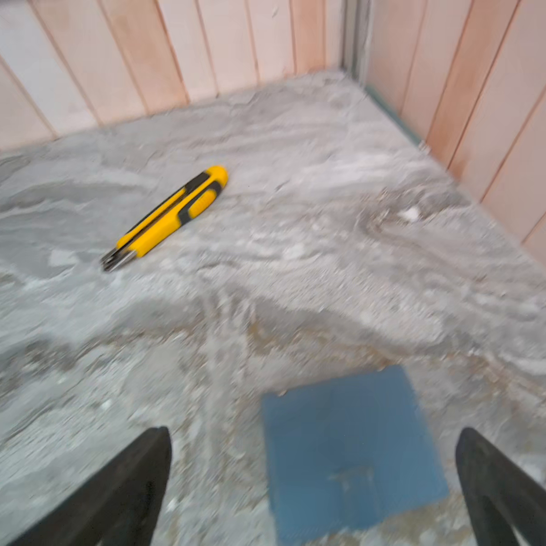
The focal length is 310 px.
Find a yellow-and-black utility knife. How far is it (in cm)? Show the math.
Position in the image: (195, 196)
Edges: (103, 269), (226, 172)
Size in the image = √((226 - 103)² + (269 - 172)²) = 157 px
Physical size ≈ 15.6 cm
Depth = focal length × physical size / size in the image = 310 × 15.6 / 157 = 30.8 cm
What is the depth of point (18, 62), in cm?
37.3
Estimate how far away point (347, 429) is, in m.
0.201
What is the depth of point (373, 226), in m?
0.322
